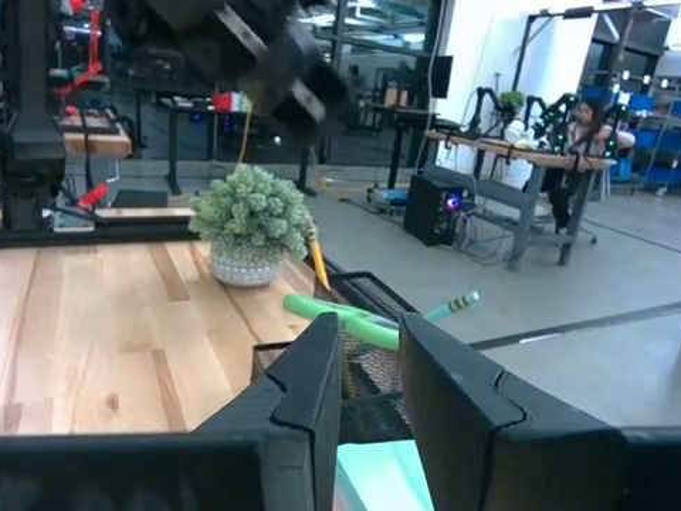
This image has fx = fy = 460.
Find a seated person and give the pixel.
(582, 127)
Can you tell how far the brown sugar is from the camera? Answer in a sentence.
No brown sugar in view, so I can't say.
